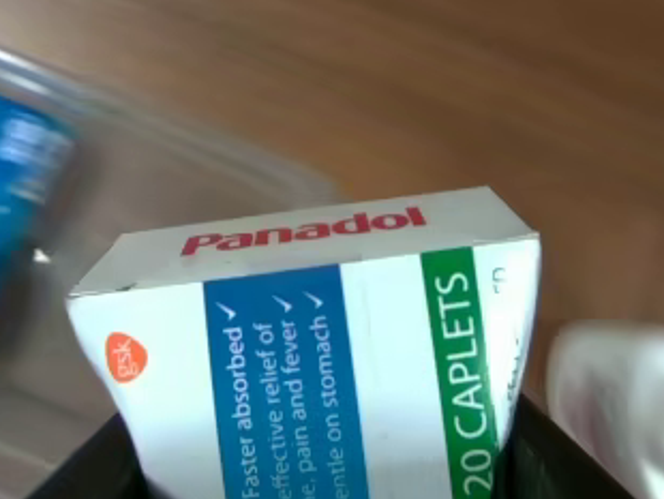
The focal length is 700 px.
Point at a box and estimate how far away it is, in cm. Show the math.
Position in the image: (303, 337)
Opposite edges: (104, 380), (524, 362)
Size in the image = √((524 - 104)² + (380 - 362)²) = 420 px
True size ≈ 4.3 cm
Depth = focal length × true size / size in the image = 700 × 4.3 / 420 = 7.2 cm
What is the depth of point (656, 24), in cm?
35.5
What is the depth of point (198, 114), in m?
0.33
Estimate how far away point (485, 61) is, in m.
0.35
